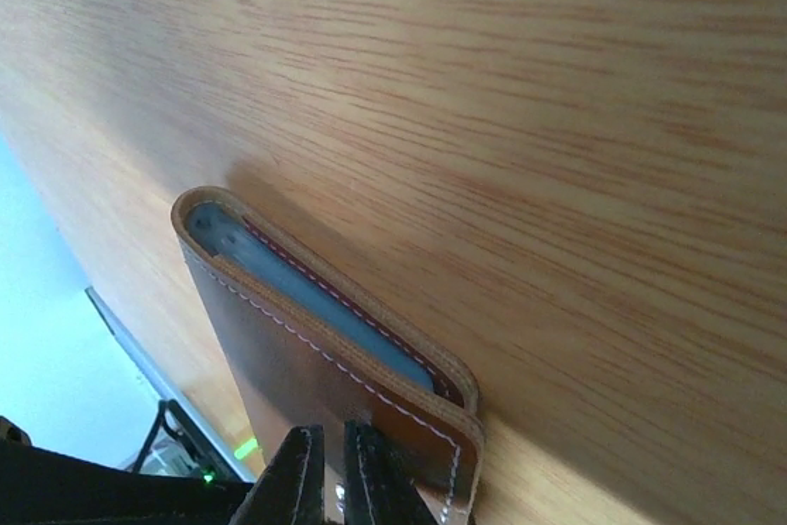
Prompt: What's the straight-line gap from fingertip to the card holder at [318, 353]? Round it.
Response: roughly 2 cm

